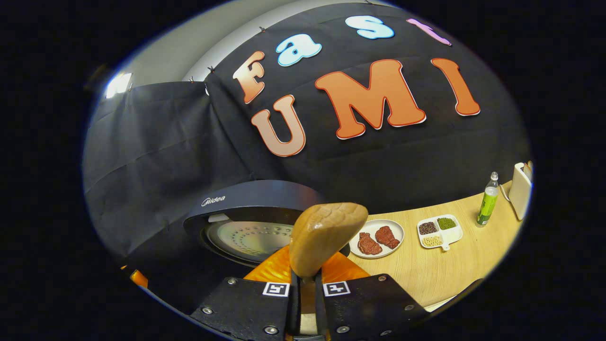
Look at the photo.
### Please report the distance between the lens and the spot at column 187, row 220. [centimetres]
12.7 centimeters

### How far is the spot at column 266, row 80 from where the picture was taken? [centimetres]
61.3 centimeters

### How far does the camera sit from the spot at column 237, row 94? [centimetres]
71.7 centimeters

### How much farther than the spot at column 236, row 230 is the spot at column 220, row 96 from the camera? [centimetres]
59.5 centimeters

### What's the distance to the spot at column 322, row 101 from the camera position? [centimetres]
55.7 centimeters

